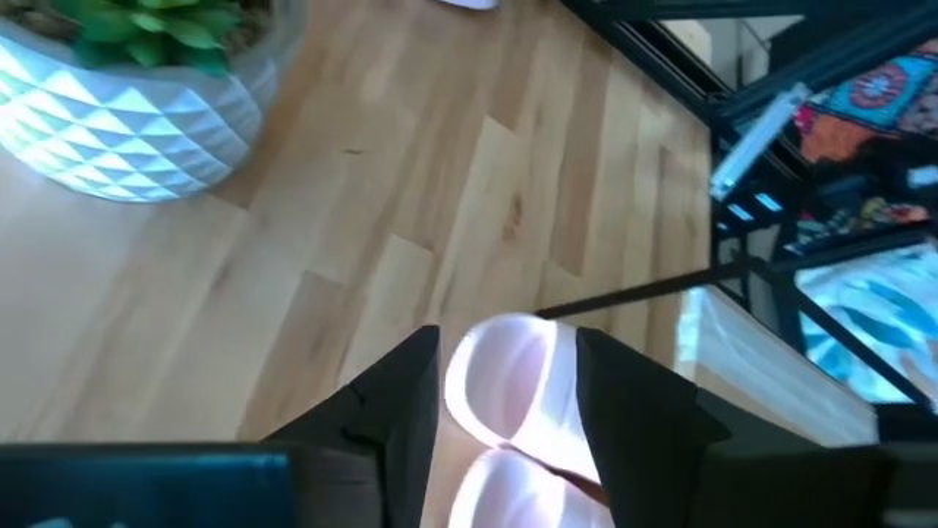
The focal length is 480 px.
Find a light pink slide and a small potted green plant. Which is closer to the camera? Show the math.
Light pink slide: at (509, 386), depth ~ 34.1 cm
Small potted green plant: at (141, 78), depth ~ 15.8 cm
Comparison: 15.8 < 34.1
Answer: small potted green plant
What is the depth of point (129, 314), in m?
0.241
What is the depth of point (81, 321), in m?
0.230
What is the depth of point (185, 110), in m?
0.180
